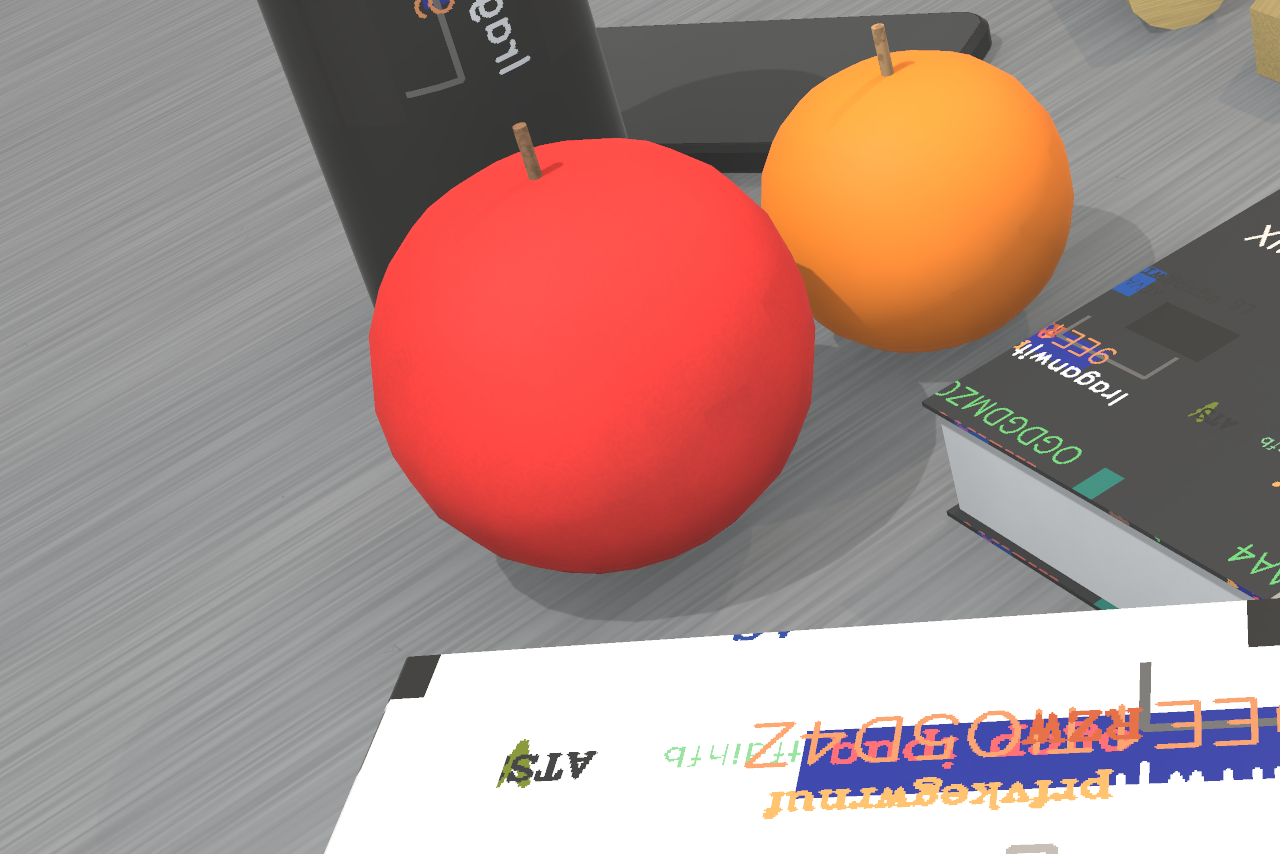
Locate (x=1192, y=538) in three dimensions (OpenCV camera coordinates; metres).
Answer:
(0.085, 0.017, 0.335)

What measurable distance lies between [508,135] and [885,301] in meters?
0.089

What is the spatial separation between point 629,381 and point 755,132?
0.180 metres

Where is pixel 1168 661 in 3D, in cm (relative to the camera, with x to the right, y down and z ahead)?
(6.0, 2.6, 24.6)

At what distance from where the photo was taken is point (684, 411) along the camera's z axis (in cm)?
36.7

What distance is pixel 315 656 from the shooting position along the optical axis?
16.26 inches

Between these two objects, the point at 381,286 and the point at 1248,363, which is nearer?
the point at 1248,363

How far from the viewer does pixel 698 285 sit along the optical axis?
368 mm

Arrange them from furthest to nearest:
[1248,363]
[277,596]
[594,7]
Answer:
[594,7], [277,596], [1248,363]

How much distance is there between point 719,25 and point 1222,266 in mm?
224

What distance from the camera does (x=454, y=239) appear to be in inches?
14.87

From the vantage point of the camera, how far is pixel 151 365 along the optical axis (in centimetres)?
52.8

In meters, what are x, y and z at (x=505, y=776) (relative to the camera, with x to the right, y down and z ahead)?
(-0.016, 0.042, 0.259)

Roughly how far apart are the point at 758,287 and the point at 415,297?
0.195 ft

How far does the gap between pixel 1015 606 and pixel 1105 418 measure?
0.036m

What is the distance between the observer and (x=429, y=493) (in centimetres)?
38.8

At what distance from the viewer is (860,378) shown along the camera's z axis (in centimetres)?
44.3

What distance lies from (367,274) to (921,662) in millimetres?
253

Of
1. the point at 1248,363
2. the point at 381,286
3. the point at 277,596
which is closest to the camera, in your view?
the point at 1248,363

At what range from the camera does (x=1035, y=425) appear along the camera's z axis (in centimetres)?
37.0

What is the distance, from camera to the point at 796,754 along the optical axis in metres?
0.249

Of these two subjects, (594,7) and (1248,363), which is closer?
(1248,363)

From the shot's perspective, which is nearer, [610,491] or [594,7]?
[610,491]
